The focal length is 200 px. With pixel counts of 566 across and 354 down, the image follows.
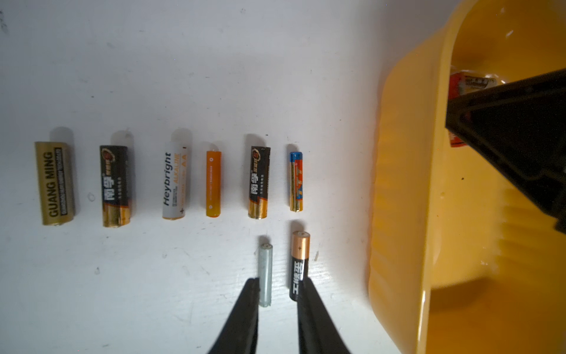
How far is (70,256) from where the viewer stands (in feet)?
0.436

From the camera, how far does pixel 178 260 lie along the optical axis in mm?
145

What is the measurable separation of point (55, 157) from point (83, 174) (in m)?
0.016

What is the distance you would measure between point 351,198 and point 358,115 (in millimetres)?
65

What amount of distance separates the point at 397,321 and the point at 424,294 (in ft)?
0.115

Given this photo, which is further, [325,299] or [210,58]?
[325,299]

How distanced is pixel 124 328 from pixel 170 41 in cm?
19.3

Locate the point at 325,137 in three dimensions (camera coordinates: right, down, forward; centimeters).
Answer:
(3.6, -2.7, 16.0)

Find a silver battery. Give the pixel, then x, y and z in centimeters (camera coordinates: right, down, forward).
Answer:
[264, 263], at (-1.2, 6.4, 15.0)

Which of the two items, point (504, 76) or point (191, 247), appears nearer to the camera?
point (191, 247)

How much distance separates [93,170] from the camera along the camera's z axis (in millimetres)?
132

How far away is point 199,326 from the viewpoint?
0.495 feet

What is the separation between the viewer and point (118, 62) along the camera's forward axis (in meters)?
0.131

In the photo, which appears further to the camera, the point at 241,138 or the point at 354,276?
the point at 354,276

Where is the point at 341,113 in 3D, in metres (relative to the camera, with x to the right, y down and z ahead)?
(0.050, -0.046, 0.161)

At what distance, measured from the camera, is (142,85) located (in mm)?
135

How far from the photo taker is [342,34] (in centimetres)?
15.7

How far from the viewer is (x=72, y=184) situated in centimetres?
13.0
